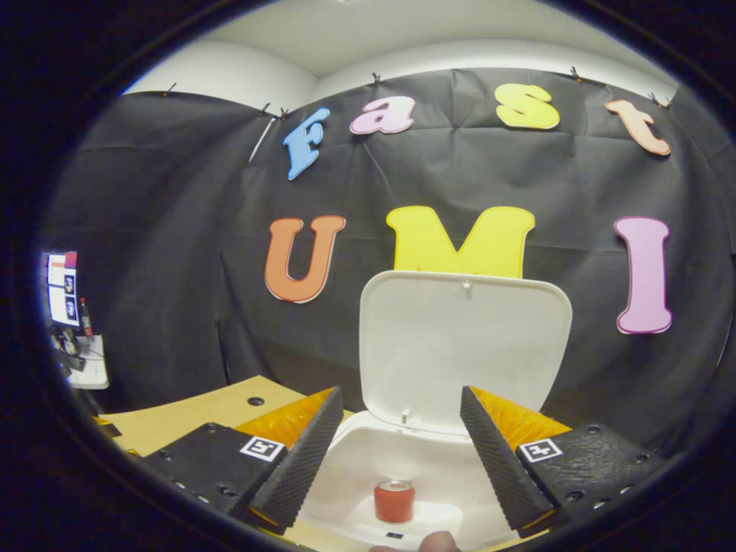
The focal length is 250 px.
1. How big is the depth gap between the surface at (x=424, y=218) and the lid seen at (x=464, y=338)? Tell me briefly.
About 372 mm.
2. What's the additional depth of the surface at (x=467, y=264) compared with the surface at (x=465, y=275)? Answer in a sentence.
It's 318 mm deeper.
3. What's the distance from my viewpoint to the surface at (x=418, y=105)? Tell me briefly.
Close to 602 mm.
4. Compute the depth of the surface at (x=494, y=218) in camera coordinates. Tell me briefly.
Somewhere near 476 mm.
